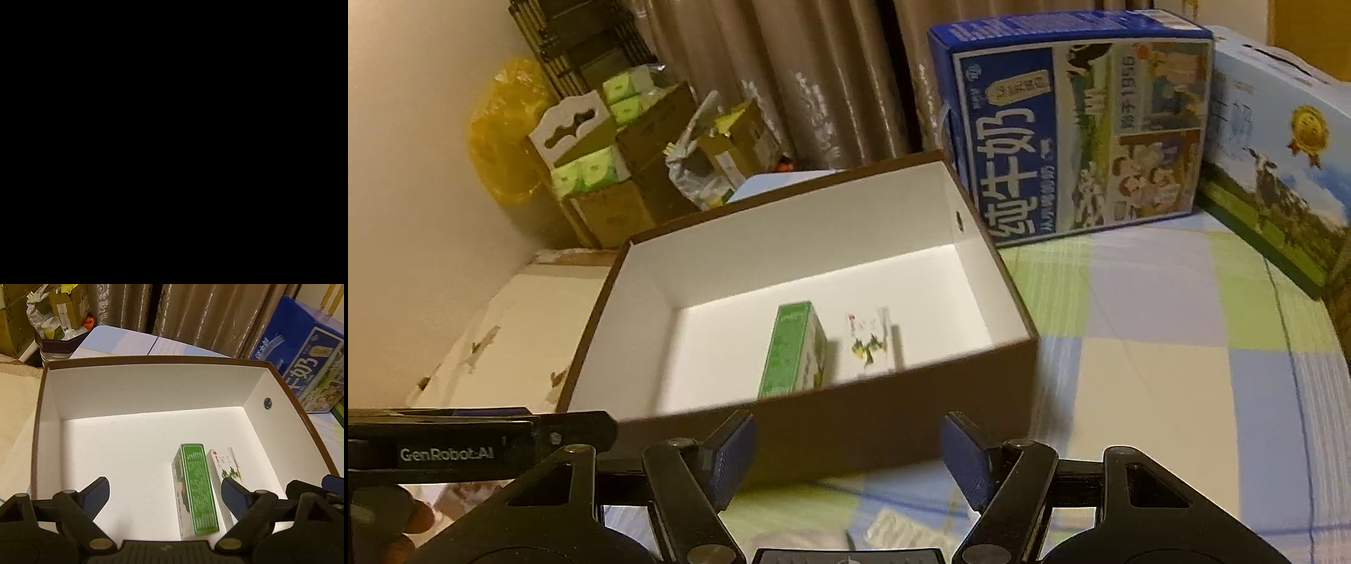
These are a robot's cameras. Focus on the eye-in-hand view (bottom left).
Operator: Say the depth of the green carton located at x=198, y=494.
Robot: about 240 millimeters
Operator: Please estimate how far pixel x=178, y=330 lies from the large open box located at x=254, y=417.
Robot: about 1187 millimeters
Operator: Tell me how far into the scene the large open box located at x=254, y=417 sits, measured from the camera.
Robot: about 391 millimeters
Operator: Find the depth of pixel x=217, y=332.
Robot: about 1368 millimeters
